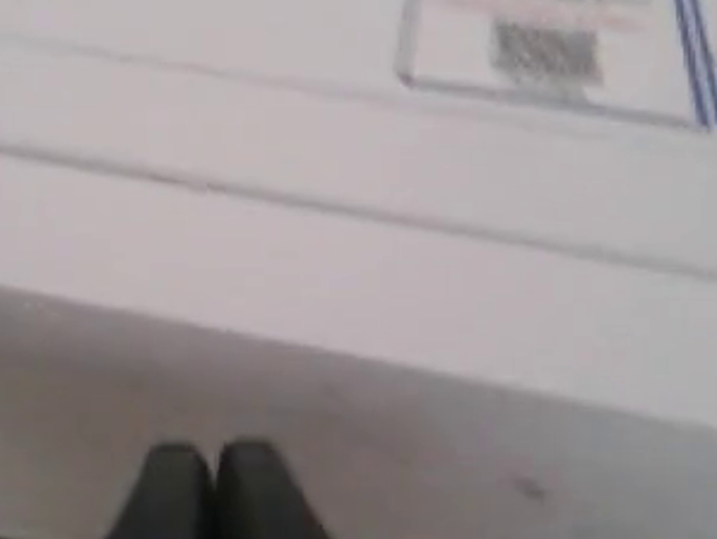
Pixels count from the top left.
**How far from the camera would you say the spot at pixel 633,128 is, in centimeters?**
17.3 cm

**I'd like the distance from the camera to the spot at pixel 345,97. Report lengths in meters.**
0.172 m

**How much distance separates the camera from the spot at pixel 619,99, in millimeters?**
178 mm

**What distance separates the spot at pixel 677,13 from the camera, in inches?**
7.8 in

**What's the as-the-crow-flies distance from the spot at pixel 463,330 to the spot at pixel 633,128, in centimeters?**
5.0 cm

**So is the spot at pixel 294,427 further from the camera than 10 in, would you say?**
Nope

